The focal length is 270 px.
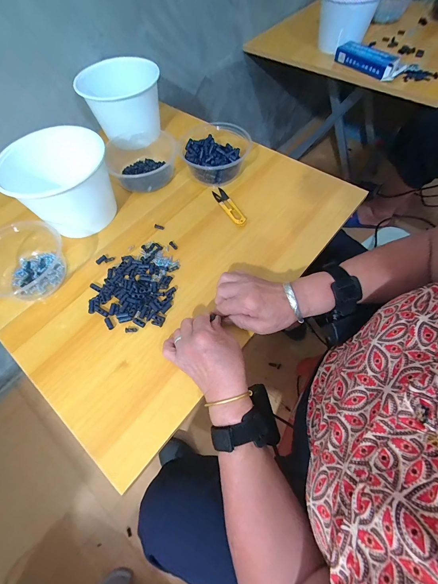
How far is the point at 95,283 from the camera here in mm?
416

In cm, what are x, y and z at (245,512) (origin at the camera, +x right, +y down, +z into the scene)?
(2.5, 20.9, 25.3)

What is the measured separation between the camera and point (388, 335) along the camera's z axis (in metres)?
0.248

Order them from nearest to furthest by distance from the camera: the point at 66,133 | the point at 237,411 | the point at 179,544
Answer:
the point at 237,411, the point at 179,544, the point at 66,133

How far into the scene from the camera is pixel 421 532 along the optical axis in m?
0.140

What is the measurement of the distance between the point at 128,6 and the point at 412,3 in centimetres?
63.7

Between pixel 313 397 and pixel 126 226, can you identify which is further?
pixel 126 226

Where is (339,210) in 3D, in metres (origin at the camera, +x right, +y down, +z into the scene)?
(0.208, -0.141, 0.458)

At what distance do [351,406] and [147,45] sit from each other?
2.482 feet

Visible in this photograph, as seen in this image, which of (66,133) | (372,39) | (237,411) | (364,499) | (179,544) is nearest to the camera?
(364,499)

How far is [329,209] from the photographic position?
18.18 inches

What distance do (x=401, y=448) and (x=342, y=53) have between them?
0.768 meters

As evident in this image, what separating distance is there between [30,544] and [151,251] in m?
0.780

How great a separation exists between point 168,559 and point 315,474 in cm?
21.7

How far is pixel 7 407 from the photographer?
77.0cm

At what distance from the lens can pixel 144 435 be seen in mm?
312

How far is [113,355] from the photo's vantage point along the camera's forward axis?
0.361 metres

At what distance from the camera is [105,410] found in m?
0.327

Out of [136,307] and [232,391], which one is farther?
[136,307]

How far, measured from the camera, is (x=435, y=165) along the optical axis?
2.176 feet

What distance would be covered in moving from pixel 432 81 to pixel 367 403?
0.768 m

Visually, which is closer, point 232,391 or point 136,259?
point 232,391

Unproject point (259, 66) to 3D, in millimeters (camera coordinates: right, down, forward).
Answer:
(119, -665, 784)
